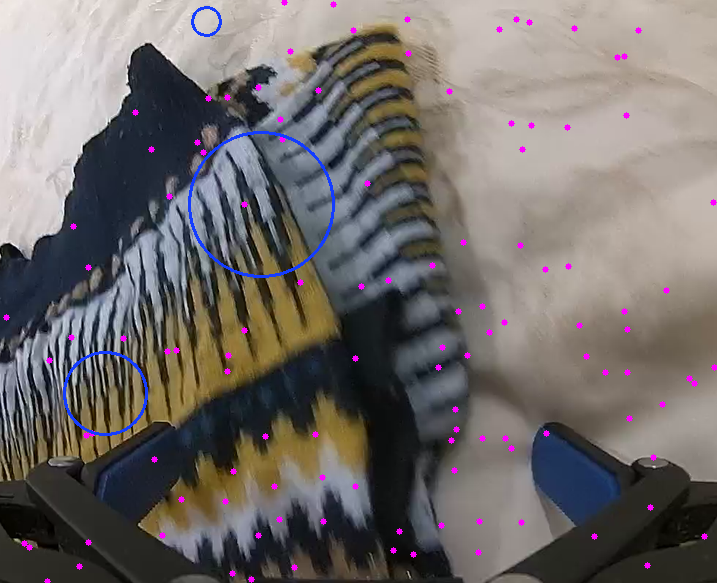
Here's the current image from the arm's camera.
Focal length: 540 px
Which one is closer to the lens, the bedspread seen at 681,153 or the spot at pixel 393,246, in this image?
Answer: The bedspread seen at 681,153
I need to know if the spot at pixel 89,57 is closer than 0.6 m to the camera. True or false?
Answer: True
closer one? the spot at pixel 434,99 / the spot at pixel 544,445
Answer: The spot at pixel 544,445
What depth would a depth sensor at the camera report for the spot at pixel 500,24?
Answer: About 0.157 m
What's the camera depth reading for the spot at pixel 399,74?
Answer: About 0.170 m
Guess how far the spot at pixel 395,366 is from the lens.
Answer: About 0.148 m
